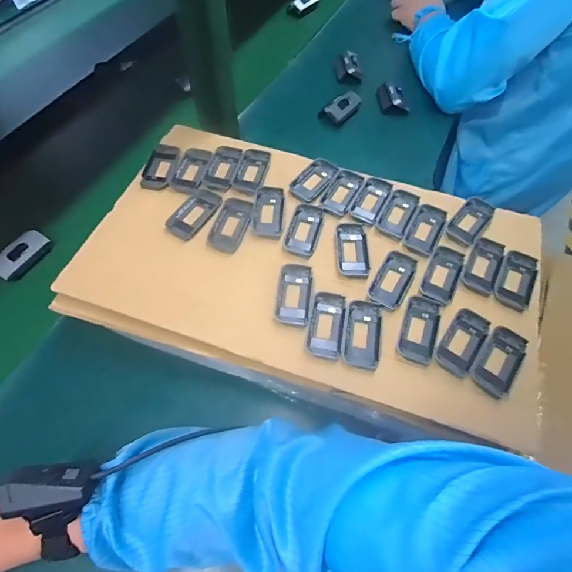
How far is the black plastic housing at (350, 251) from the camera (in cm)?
46.8
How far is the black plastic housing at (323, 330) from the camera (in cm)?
41.5
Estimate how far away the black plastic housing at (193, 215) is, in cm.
48.8
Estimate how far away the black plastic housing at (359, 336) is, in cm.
41.2
